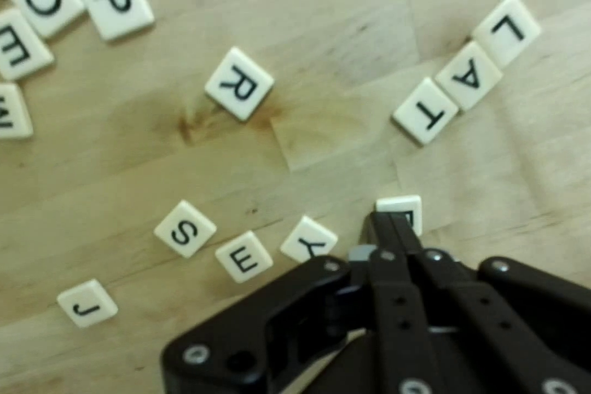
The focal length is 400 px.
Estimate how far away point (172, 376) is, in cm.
7.9
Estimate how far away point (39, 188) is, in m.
0.16
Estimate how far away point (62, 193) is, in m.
0.16
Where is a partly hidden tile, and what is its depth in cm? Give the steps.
Pixel: (311, 241)
Opposite edges: (297, 261), (321, 225)
Apparent size = sqrt((321 - 297)^2 + (261 - 225)^2) = 43 px
Actual size ≈ 1.9 cm
Distance from the camera = focal length * actual size / apparent size = 400 * 1.9 / 43 = 17.7 cm
